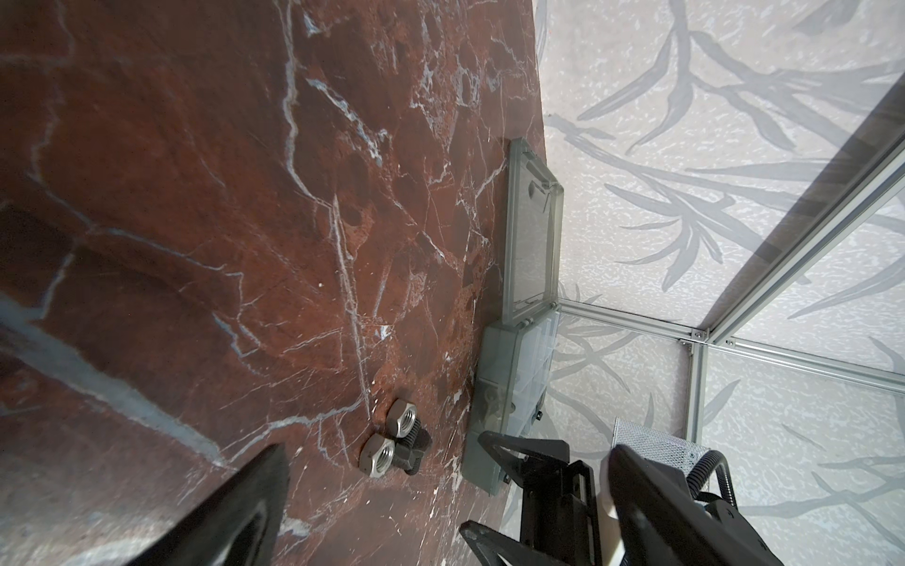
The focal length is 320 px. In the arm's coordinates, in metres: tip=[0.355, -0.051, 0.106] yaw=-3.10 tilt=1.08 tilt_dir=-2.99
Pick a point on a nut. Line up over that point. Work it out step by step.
Nut: pixel (375, 458)
Going straight down, the gripper lands at: (249, 369)
Offset right in the picture ≈ 0.058 m
Offset up in the picture ≈ -0.101 m
Picture right, in the arm's axes = (cos(yaw), sin(yaw)) = (cos(-3.10), sin(-3.10)) = (-0.999, -0.042)
Picture up, in the arm's axes = (-sin(yaw), cos(yaw)) = (0.042, -0.999)
Move = offset right * picture right + offset up * picture up = 0.058 * (-0.999, -0.042) + (-0.101) * (0.042, -0.999) = (-0.062, 0.098) m
New position = tip + move = (0.355, -0.051) + (-0.062, 0.098) = (0.293, 0.047) m
Length of the move = sqrt((-0.062)^2 + 0.098^2) = 0.116 m
Lined up before moving (within 0.02 m)? 0.116 >= 0.02, so no
